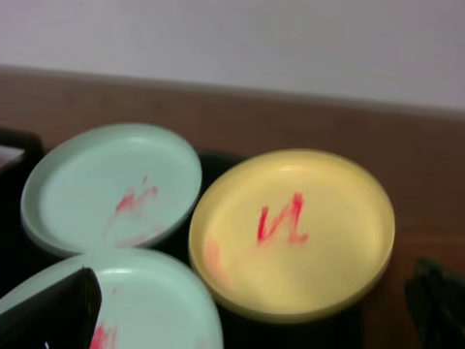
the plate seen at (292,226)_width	18 centimeters
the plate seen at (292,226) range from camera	30 centimeters
